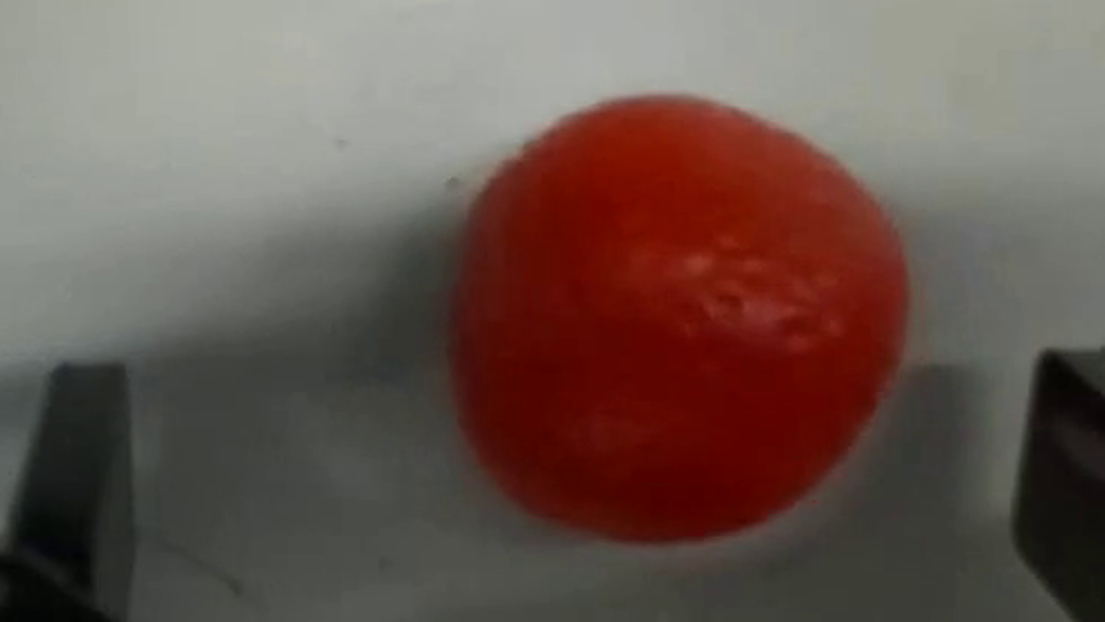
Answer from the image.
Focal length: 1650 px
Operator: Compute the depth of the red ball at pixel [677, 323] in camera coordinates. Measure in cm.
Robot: Maybe 15.6 cm.
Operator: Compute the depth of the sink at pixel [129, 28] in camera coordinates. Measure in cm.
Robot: Maybe 17.9 cm.
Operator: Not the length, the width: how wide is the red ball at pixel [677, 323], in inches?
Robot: Approximately 1.8 in.
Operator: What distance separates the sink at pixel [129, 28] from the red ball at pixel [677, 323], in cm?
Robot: Estimated: 6.6 cm.
